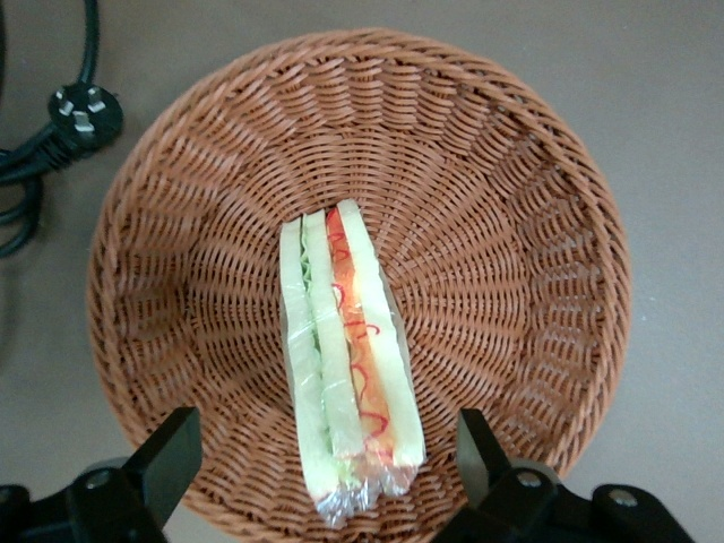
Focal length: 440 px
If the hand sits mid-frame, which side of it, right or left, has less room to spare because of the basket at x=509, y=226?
Right
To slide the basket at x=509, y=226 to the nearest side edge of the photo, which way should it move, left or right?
Right
